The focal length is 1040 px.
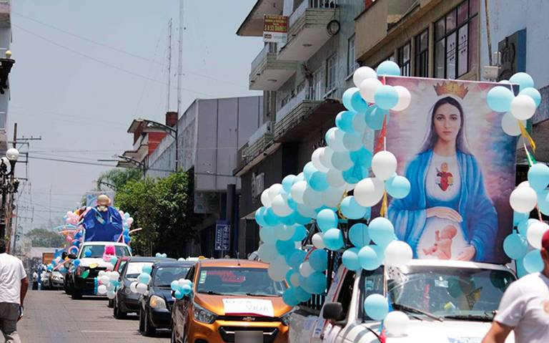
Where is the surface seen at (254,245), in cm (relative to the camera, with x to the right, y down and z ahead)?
(-100, 363, 5128)

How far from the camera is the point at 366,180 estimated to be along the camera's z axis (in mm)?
8828

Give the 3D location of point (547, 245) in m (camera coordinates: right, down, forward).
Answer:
(1.59, 0.43, 6.08)

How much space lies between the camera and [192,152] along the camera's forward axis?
65.6m

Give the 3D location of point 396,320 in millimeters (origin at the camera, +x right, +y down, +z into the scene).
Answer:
(922, 1125, 7879)

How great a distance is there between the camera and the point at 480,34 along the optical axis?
21859mm

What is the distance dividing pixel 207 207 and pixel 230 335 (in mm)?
51432

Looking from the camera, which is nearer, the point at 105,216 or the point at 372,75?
the point at 372,75

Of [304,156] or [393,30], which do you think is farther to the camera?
[304,156]

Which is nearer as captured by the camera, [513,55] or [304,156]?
[513,55]

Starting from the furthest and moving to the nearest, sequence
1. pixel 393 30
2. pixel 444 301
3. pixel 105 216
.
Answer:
pixel 105 216, pixel 393 30, pixel 444 301

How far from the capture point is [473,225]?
32.3 feet

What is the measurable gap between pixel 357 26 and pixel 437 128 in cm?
2148

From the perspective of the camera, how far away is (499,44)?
20031 millimetres

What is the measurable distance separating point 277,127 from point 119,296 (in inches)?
601

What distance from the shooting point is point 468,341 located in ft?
26.0

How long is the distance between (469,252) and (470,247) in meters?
0.05

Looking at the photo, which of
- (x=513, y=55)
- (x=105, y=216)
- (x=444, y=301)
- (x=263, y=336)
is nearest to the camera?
(x=444, y=301)

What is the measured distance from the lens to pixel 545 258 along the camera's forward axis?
613 cm

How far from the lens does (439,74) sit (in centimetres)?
2488

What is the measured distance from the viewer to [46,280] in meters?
62.6

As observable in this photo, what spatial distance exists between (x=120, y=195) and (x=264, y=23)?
3460cm

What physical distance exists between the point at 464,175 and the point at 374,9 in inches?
762
